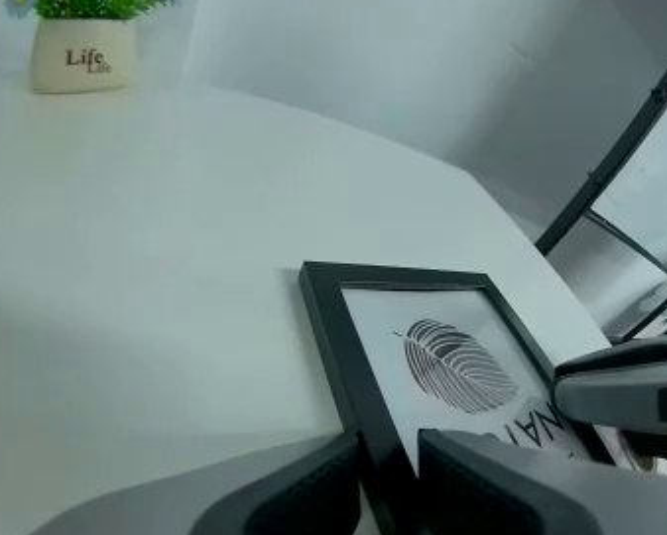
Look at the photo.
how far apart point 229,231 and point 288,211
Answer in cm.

4.9cm.

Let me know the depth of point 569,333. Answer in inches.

9.0in.

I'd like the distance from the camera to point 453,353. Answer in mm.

148mm.

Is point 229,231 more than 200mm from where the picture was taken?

No.

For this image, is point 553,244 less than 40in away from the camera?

Yes.

